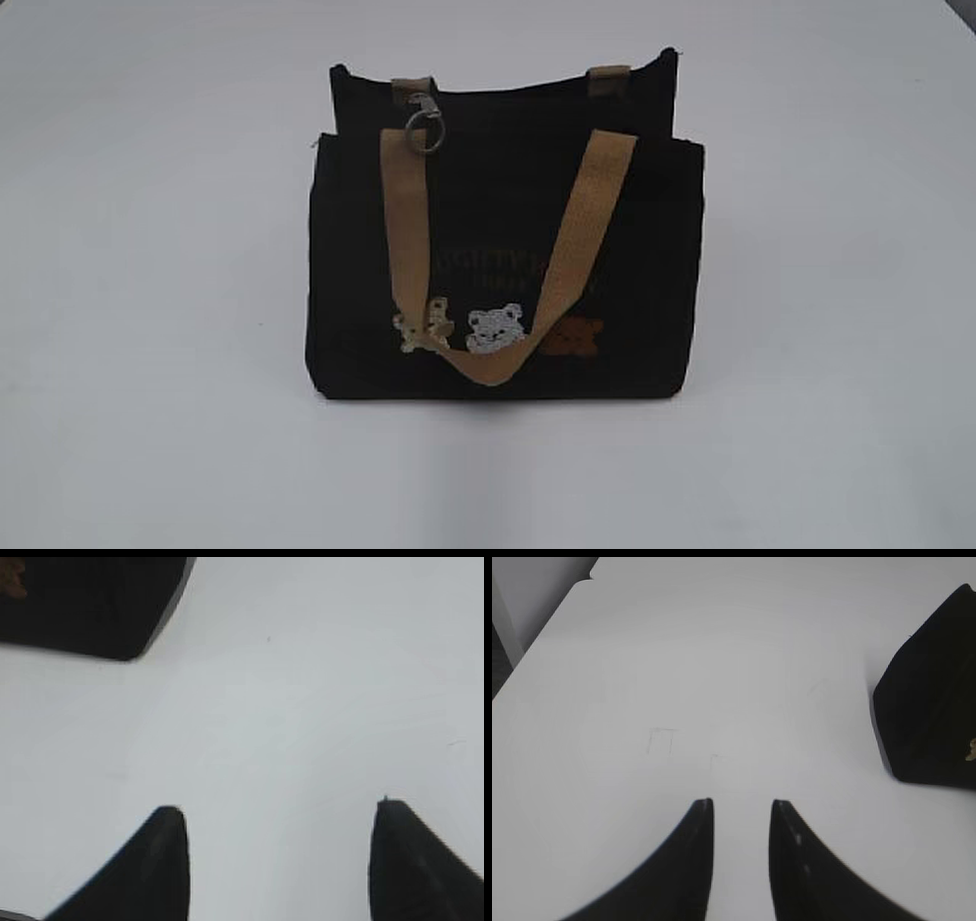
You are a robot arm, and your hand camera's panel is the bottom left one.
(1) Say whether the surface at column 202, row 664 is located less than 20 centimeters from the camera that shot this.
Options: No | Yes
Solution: No
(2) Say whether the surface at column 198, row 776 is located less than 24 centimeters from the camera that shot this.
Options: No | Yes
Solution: No
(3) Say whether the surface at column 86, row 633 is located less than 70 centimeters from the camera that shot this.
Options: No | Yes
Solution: Yes
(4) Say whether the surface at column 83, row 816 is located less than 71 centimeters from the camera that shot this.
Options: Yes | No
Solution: Yes
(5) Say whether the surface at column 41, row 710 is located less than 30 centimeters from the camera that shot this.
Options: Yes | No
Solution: No
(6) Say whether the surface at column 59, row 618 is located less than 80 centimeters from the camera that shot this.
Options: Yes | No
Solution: Yes
